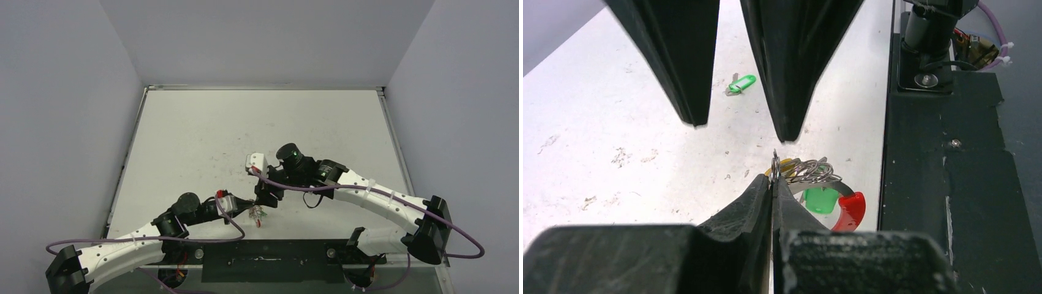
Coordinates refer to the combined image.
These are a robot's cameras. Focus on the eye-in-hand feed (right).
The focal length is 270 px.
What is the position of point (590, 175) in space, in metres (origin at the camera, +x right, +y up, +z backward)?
(-0.264, -0.036, -0.363)

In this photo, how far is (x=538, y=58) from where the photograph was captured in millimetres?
583

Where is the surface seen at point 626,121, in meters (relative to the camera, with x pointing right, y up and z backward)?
(-0.246, 0.045, -0.417)

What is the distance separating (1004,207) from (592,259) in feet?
1.119

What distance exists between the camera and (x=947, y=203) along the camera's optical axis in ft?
0.894

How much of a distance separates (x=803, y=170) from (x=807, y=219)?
7.5 centimetres

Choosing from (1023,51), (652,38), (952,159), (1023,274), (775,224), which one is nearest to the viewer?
(775,224)

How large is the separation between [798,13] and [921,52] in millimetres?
377

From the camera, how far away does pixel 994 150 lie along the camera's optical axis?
29.9cm

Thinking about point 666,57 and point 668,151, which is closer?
point 666,57

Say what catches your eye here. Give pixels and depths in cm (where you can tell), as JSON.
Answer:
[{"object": "loose green key", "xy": [742, 83], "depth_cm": 42.2}, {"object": "keyring", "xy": [809, 172]}]

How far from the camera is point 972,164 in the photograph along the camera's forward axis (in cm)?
29.3

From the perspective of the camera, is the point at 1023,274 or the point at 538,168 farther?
the point at 538,168

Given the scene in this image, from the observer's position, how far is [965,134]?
316mm

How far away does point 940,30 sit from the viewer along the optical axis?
35.2cm

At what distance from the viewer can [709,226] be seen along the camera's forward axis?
78mm

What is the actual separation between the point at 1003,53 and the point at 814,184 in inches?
15.96

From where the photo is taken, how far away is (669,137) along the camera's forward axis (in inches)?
15.10
